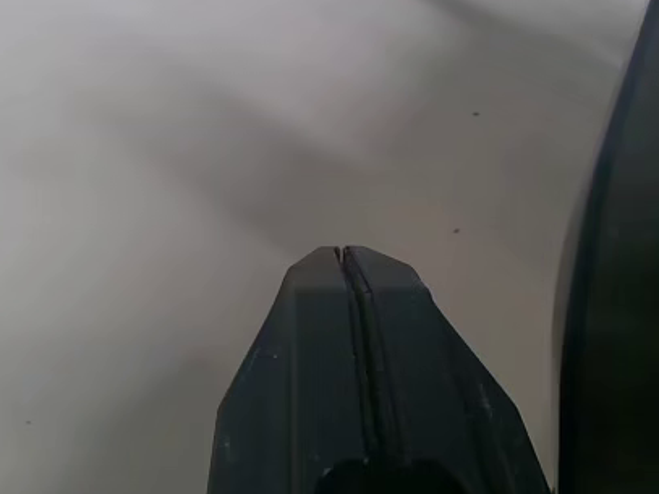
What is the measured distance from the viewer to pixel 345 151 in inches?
6.77

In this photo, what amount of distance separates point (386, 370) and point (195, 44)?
14.3 centimetres

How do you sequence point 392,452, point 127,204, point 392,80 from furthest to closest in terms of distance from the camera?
1. point 392,80
2. point 127,204
3. point 392,452

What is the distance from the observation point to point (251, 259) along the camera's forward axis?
0.478 feet

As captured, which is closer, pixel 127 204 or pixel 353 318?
pixel 353 318

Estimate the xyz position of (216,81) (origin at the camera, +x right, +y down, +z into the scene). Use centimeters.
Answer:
(-3.1, -4.6, 17.6)

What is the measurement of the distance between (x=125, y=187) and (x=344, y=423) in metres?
0.105

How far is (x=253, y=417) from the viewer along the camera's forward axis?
0.213ft

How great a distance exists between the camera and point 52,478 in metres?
0.108

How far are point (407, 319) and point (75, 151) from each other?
0.110 metres

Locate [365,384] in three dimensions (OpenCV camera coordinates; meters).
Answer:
(0.003, 0.014, 0.066)

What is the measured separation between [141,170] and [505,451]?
115 millimetres

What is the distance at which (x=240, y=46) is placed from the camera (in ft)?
0.615

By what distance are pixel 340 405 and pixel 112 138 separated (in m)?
0.115

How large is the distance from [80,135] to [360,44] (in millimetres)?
94

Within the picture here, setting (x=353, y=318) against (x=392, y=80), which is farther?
(x=392, y=80)

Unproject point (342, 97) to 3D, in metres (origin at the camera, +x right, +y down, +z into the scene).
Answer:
(0.004, -0.043, 0.185)

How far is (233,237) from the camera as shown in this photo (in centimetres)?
14.8

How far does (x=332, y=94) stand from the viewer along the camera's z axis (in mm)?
185

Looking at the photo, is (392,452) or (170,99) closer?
(392,452)

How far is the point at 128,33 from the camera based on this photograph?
0.179m

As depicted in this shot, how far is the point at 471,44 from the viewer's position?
0.219 metres

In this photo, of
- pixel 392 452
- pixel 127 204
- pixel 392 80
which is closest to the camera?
pixel 392 452
